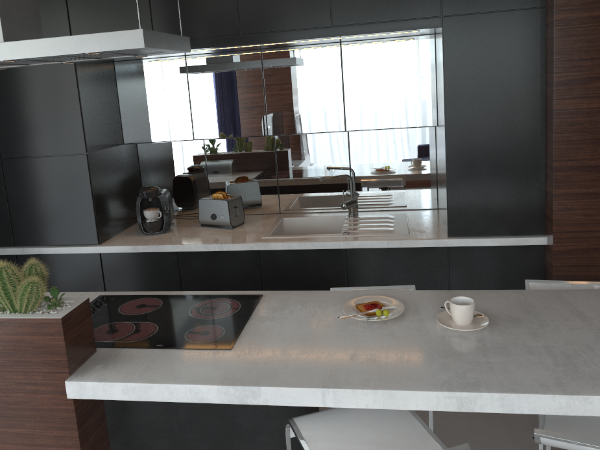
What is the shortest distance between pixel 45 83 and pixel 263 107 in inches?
51.1

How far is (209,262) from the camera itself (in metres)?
3.39

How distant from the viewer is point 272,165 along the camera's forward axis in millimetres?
3870

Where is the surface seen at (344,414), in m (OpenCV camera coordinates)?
(0.14, 0.58, 1.81)

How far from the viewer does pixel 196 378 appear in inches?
72.3

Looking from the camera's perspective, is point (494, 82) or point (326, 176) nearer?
point (494, 82)

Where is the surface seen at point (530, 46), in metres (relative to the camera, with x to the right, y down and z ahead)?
(1.15, -0.89, 2.82)

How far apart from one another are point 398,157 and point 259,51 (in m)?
1.12

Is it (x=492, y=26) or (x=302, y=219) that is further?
(x=302, y=219)

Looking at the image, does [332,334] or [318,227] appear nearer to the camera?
[332,334]

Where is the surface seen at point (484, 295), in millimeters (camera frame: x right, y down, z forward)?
(734, 278, 2332)

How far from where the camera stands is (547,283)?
249 centimetres

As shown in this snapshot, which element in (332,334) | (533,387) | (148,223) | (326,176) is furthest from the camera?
(326,176)

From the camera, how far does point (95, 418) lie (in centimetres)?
206

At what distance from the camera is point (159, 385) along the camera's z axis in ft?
5.98

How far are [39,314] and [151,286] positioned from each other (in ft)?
5.23

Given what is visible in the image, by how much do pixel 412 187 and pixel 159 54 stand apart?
2.07 meters

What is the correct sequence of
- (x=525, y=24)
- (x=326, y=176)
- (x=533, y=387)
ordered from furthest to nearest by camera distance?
(x=326, y=176)
(x=525, y=24)
(x=533, y=387)

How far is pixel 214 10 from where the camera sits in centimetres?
301

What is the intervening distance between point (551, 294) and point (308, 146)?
1933 millimetres

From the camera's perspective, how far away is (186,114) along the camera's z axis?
3670 millimetres

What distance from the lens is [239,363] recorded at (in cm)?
192

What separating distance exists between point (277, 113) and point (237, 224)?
0.75 meters
